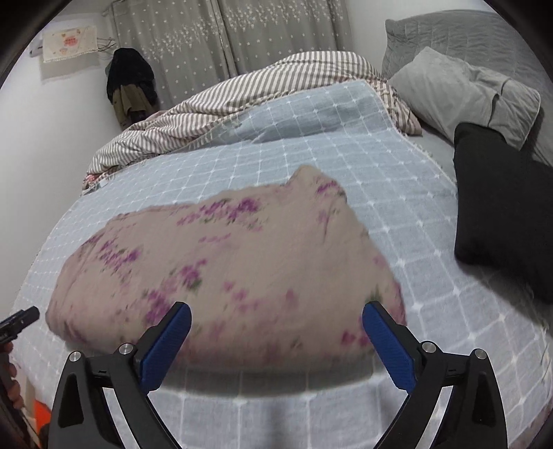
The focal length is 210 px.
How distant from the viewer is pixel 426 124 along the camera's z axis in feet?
1.926

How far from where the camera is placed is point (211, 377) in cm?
19.8

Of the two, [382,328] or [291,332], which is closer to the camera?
[382,328]

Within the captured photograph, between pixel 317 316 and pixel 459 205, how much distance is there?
0.335 metres

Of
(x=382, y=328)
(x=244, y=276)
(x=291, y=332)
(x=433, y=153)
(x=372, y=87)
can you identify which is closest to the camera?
(x=382, y=328)

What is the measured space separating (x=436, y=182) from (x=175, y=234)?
20.36 inches

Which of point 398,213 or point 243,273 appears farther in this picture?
point 398,213

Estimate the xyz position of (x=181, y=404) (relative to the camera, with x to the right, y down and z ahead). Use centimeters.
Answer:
(-11.1, 19.0, 17.4)

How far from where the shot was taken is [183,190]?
1.733 feet

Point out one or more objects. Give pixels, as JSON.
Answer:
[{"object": "black folded cloth", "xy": [504, 207]}]

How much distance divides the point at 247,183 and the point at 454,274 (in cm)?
45.5

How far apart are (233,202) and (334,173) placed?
0.256 metres

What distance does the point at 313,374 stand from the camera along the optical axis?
7.42 inches

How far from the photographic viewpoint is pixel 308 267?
0.177 meters

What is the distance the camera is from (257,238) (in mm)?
222

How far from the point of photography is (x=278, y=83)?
2.131 feet

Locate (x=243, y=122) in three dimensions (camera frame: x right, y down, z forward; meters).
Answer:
(-0.119, -0.417, 0.663)

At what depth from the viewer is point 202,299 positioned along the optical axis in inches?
6.28
